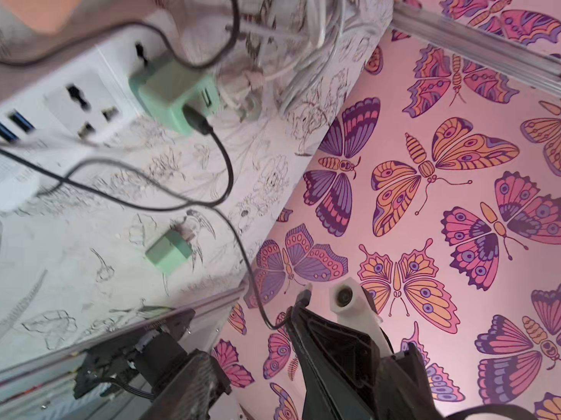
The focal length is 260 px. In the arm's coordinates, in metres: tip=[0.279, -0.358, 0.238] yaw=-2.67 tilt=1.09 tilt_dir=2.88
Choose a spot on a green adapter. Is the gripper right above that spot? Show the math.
Green adapter: at (167, 87)
Spot straight below the gripper: (14, 135)
Offset right in the image: about 0.079 m
Offset up in the image: about -0.006 m (measured in the arm's xy plane; from this camera angle, the point appears above the landing spot)
Image right, in the arm's axes = (cos(yaw), sin(yaw)) = (cos(-2.67), sin(-2.67)) = (-0.891, -0.454)
Image up, in the arm's axes = (-sin(yaw), cos(yaw)) = (0.454, -0.891)
Move = offset right * image right + offset up * image up = 0.079 * (-0.891, -0.454) + (-0.006) * (0.454, -0.891) = (-0.073, -0.031) m
New position = tip + move = (0.279, -0.358) + (-0.073, -0.031) = (0.206, -0.389) m
Length of the move = sqrt((-0.073)^2 + (-0.031)^2) = 0.079 m
Lined up (within 0.02 m)? 0.079 >= 0.02, so no
